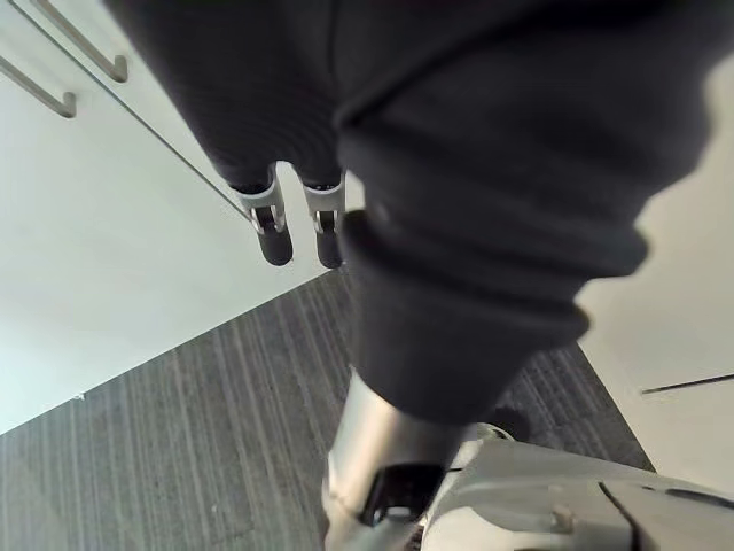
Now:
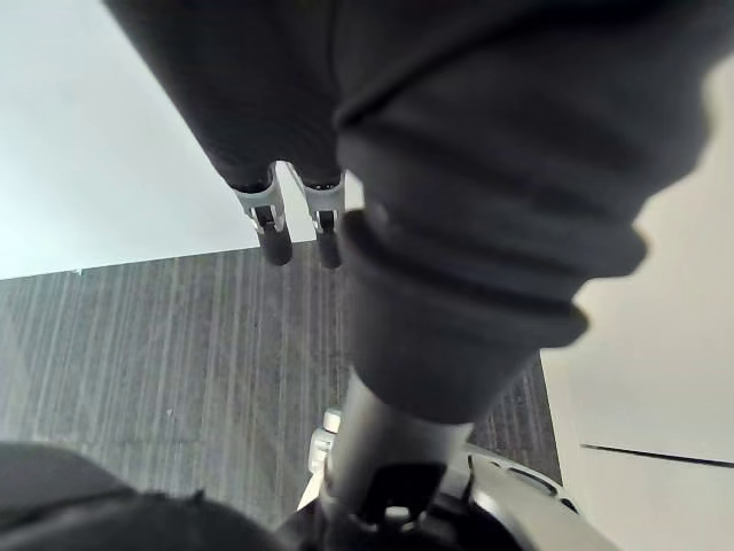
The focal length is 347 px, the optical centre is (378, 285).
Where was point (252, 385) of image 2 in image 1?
[288, 450]
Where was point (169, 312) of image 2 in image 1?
[181, 406]
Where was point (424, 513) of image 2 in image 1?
moved
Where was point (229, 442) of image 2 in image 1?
[285, 518]
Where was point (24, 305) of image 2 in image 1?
[37, 450]
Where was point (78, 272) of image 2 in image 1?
[81, 397]
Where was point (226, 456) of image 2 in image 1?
[286, 534]
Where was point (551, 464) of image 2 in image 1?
[616, 423]
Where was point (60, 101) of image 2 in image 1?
[4, 236]
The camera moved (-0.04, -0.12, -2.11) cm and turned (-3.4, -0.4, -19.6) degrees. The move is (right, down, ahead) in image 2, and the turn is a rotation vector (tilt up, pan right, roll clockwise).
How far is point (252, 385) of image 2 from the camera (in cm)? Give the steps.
Match in image 1: (288, 450)
Lens distortion: small
Corrected for the turn = (288, 450) rotated by (3.4, 0.4, 19.6) degrees = (247, 388)
Disparity in x = 247 - 252 = -5 px, too small to triangulate
Depth by eye ~ 64.3 cm
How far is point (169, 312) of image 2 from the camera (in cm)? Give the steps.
Match in image 1: (181, 406)
Lens distortion: small
Corrected for the turn = (181, 406) rotated by (3.4, 0.4, 19.6) degrees = (161, 312)
Disparity in x = 161 - 169 = -8 px, too small to triangulate
Depth by eye ~ 71.3 cm
